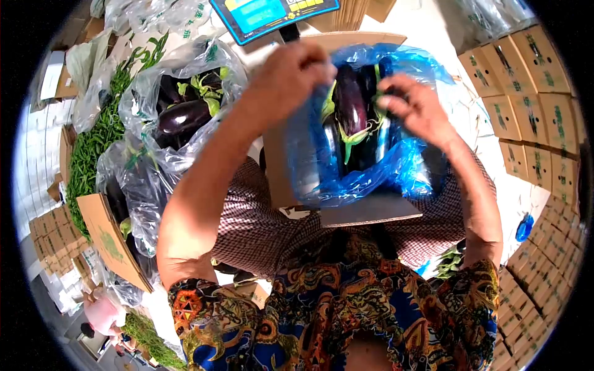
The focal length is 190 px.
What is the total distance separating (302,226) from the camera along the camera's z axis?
413mm

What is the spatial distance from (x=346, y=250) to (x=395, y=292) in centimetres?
15.0

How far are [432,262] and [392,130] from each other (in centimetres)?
79.5

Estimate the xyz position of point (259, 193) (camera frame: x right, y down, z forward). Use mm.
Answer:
(-96, 13, 415)

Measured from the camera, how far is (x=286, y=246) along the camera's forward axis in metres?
0.398

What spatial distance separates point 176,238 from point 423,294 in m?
0.345

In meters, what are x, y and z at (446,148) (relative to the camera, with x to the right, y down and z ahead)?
(0.199, -0.054, 0.204)

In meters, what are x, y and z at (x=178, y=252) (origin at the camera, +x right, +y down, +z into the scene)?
(-0.152, 0.080, 0.187)

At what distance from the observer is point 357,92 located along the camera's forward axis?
0.327 meters

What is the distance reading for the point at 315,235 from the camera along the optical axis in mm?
418

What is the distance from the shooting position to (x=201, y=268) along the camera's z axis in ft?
0.707

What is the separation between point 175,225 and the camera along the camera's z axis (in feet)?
0.587

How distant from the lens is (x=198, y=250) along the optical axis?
0.687 ft

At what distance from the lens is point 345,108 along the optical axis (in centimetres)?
34.3

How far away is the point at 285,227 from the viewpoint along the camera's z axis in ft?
1.276
